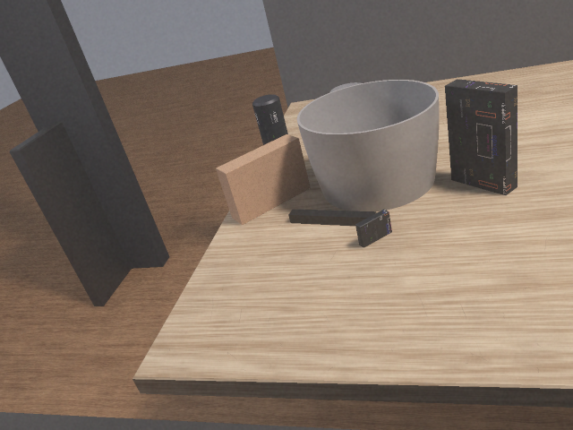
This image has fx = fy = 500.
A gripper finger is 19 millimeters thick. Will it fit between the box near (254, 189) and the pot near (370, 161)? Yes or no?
No
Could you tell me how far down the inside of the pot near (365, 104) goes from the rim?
Approximately 137 millimeters
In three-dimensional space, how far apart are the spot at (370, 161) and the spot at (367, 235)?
Approximately 107 millimeters
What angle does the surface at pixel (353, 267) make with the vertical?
Approximately 90°
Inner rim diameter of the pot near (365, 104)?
Approximately 212 millimeters
